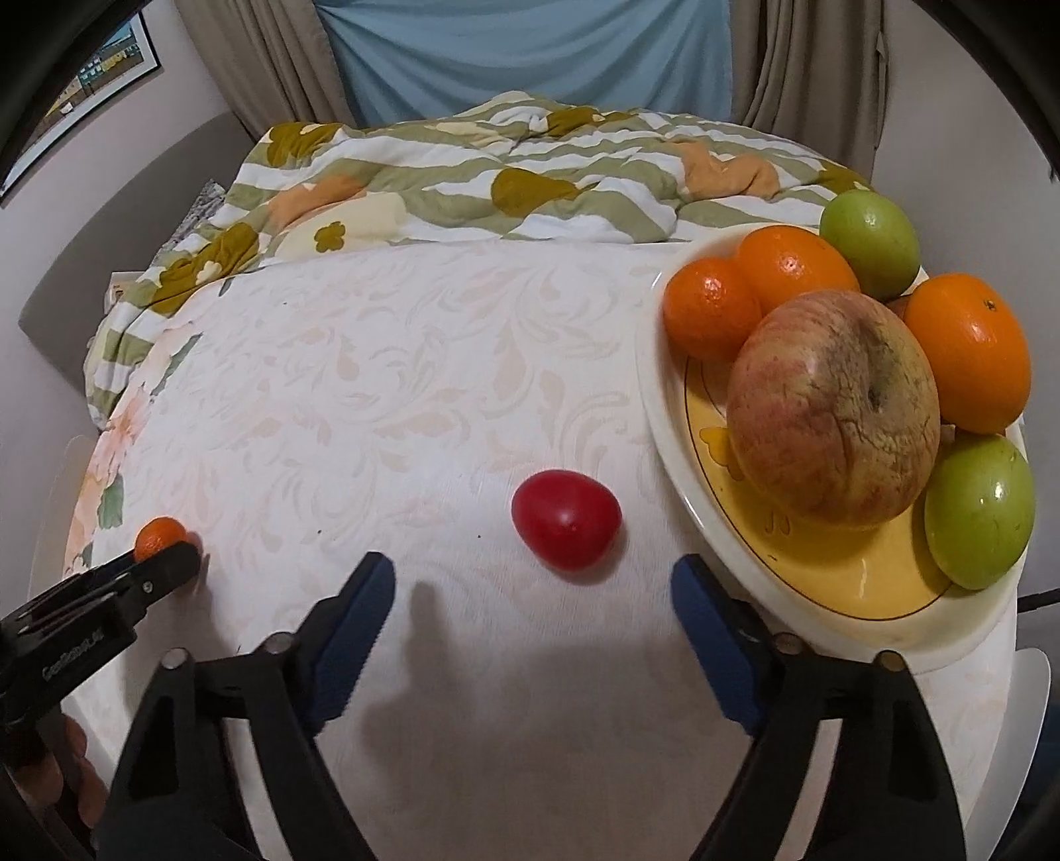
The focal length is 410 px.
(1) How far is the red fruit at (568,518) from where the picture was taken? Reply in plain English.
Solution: Close to 4.5 in.
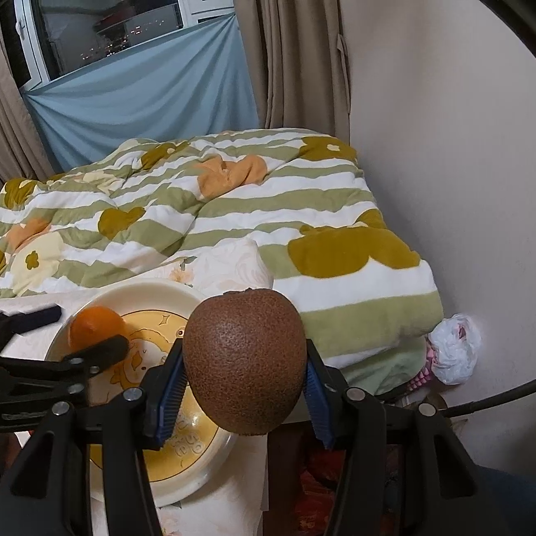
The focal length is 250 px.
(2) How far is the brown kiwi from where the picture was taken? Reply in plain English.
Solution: Close to 3.4 in.
